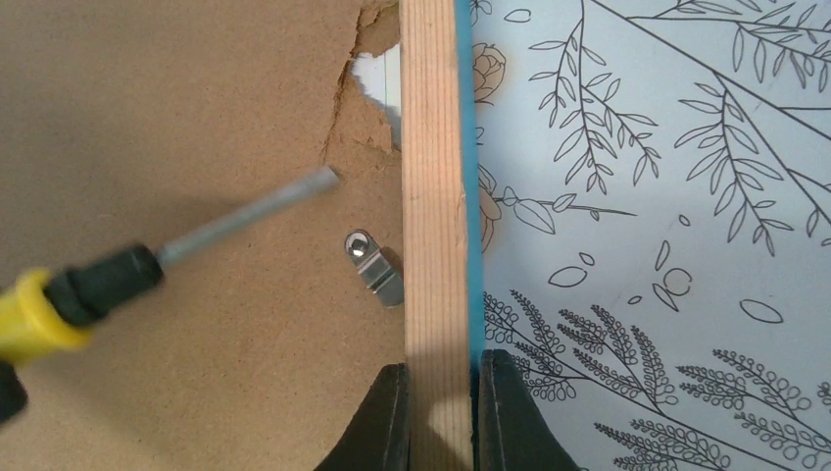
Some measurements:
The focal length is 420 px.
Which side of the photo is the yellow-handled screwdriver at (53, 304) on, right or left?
Left.

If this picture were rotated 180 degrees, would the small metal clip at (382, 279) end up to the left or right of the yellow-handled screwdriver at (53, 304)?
Left.

